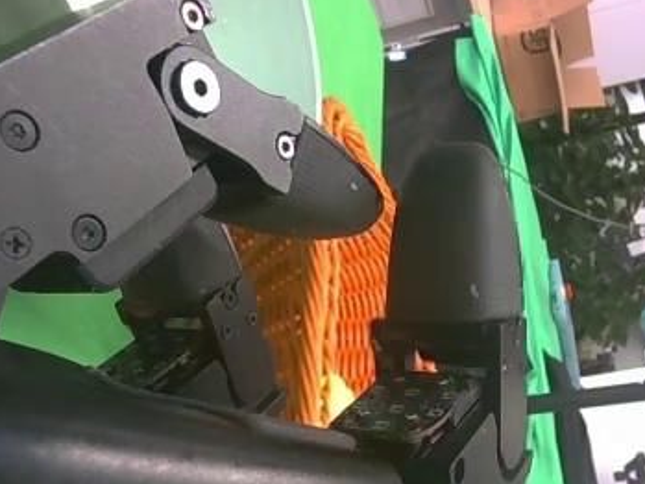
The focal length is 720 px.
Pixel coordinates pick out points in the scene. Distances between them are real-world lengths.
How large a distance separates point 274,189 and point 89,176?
0.128ft

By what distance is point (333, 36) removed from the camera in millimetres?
724

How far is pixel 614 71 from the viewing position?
8.973 feet

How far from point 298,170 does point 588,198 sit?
4589 millimetres

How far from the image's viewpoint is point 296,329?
298 mm

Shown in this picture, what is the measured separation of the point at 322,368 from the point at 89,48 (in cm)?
20.2

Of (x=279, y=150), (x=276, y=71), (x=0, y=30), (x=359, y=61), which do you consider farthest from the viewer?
(x=359, y=61)

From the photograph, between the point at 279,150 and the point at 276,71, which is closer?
the point at 279,150

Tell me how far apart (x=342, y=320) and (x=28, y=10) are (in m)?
0.339

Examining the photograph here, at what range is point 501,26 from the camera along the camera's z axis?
2.346m

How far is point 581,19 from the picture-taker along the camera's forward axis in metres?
2.343

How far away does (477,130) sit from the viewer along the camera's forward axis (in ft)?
4.128

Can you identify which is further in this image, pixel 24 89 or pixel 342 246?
pixel 342 246

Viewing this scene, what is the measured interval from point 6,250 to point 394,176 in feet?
3.849

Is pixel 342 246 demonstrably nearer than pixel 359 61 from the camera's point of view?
Yes

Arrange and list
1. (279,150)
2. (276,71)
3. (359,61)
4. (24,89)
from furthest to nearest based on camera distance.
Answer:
(359,61), (276,71), (279,150), (24,89)

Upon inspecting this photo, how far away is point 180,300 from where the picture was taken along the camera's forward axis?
18.3cm

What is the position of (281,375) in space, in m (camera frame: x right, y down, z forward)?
(-0.016, 0.053, 0.286)

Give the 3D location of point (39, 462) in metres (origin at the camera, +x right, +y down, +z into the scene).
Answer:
(-0.026, 0.021, 0.069)

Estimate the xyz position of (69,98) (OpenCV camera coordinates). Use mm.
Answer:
(-33, -18, 101)

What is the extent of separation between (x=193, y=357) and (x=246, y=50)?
183 mm

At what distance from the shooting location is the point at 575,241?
4300 mm

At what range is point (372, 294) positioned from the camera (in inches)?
19.73
